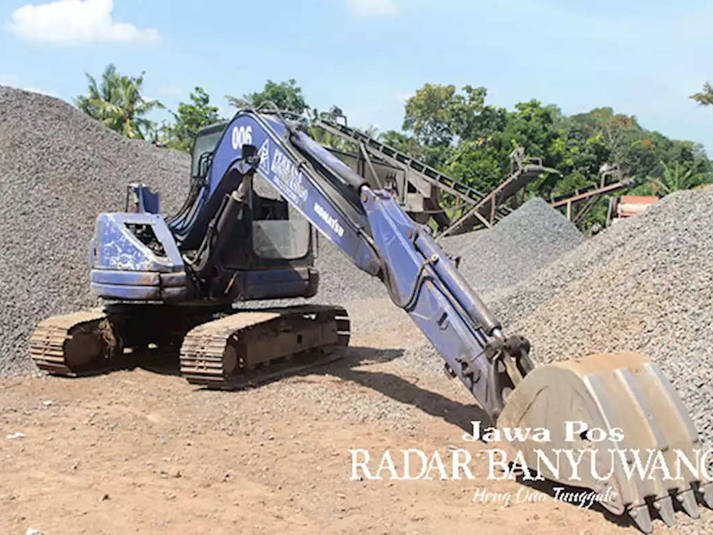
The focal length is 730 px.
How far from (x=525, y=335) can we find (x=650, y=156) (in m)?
50.7

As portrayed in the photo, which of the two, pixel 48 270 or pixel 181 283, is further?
pixel 48 270

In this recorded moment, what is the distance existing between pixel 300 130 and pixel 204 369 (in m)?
2.63

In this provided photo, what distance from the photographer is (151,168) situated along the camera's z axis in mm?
17870

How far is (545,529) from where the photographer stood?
4.06 meters

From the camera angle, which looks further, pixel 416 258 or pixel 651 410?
pixel 416 258

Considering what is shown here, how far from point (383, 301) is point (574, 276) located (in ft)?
24.3

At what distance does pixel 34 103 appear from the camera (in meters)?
17.7

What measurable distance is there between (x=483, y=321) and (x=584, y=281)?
370 centimetres

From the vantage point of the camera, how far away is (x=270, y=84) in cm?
4514

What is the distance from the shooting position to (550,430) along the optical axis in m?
4.31

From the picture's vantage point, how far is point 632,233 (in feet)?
29.7

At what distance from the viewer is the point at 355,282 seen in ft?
56.8

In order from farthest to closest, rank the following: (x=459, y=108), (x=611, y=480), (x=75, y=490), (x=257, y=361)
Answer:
(x=459, y=108) > (x=257, y=361) > (x=75, y=490) > (x=611, y=480)

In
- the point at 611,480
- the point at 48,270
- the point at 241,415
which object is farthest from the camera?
the point at 48,270

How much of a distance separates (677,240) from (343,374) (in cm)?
389

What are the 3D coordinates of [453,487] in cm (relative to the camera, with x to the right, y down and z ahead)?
(64, 146, 480)

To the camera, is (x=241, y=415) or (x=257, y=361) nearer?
(x=241, y=415)

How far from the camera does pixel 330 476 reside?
5.06 meters

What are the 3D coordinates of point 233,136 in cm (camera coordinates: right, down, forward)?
(-130, -139, 773)

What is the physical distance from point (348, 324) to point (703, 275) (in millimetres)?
4387

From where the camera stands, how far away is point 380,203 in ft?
19.5

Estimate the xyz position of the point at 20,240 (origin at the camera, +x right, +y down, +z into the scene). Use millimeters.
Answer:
(-5472, -434, 11907)
